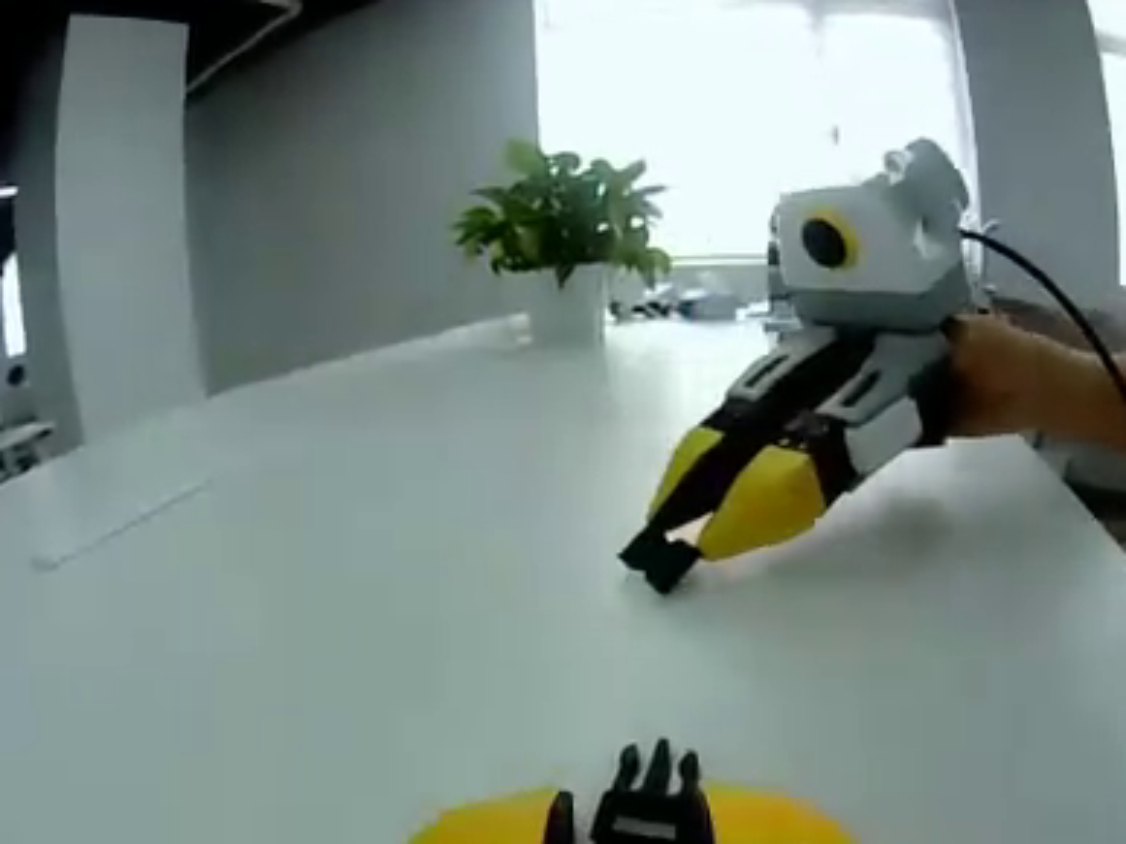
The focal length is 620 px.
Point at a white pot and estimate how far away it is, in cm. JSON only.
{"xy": [565, 312], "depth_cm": 95.7}
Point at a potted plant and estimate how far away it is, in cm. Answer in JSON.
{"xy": [571, 222], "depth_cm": 93.0}
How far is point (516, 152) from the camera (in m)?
0.983
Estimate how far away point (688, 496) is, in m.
0.239
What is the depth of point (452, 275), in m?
2.493
